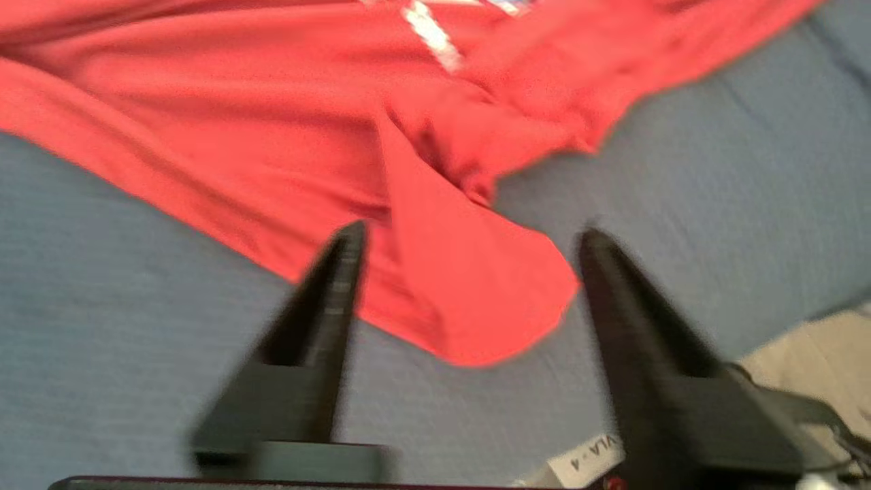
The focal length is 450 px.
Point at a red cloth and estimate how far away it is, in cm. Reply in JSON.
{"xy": [273, 114], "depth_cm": 23.3}
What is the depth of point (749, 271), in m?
0.264
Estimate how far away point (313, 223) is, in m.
0.224
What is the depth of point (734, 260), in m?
0.263
